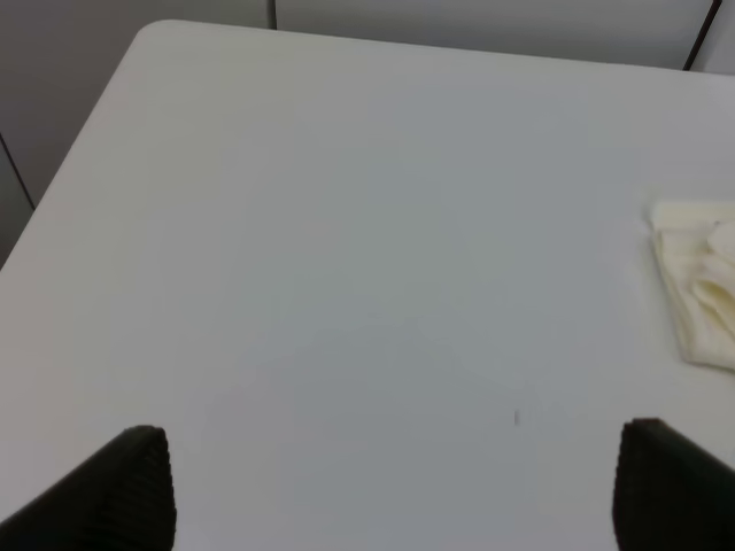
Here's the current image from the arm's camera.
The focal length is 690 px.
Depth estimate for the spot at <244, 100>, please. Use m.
0.546
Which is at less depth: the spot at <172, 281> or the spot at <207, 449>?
spot at <207, 449>
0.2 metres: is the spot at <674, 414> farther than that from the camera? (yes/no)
yes
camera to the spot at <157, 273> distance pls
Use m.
0.430
